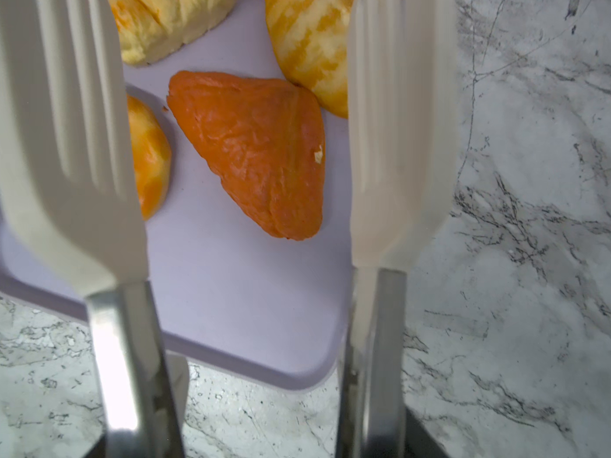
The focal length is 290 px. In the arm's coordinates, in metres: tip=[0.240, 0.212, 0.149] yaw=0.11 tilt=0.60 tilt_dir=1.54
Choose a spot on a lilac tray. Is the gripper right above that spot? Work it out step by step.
Lilac tray: pixel (253, 294)
Where the gripper would land: (249, 302)
Gap right in the picture ≈ 0.003 m
Gap up in the picture ≈ 0.007 m
Picture right, in the arm's axes = (cos(yaw), sin(yaw)) = (cos(0.11), sin(0.11)) = (0.994, 0.110)
Picture up, in the arm's axes = (-sin(yaw), cos(yaw)) = (-0.110, 0.994)
Move = gap right · picture right + gap up · picture up = 0.003 · (0.994, 0.110) + 0.007 · (-0.110, 0.994) = (0.002, 0.007) m
Target = tip + move = (0.240, 0.212) + (0.002, 0.007) = (0.242, 0.219) m
Distance to move = √(0.002² + 0.007²) = 0.007 m
Lined up (within 0.02 m)? 0.007 < 0.02, so yes
